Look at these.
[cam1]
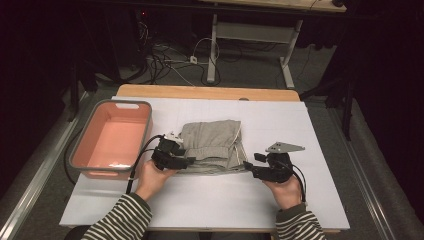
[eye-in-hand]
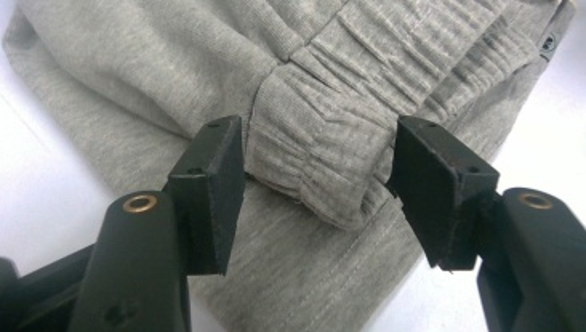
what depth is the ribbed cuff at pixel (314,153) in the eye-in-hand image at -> ~10.2 cm
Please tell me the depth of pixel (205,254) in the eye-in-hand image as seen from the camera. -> ~7.4 cm
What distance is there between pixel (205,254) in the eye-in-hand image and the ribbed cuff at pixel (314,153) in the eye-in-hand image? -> ~4.4 cm
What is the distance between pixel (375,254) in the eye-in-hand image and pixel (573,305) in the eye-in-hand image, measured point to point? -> ~7.6 cm
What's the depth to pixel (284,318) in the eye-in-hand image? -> ~10.8 cm
